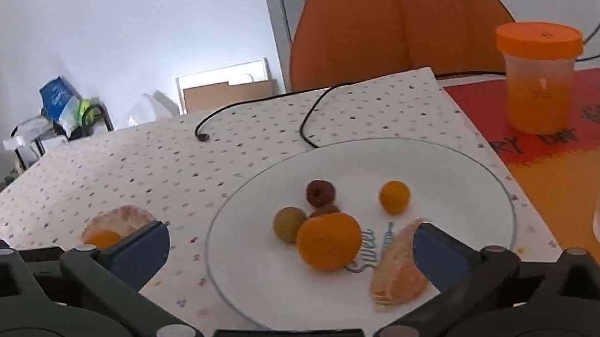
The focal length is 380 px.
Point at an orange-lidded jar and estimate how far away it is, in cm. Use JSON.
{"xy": [540, 53], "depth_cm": 30.4}
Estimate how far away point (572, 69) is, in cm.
30.8
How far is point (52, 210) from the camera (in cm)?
40.5
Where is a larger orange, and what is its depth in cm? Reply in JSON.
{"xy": [330, 239], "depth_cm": 22.9}
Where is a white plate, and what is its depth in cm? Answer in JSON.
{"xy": [262, 277], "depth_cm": 24.1}
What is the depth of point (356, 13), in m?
0.723
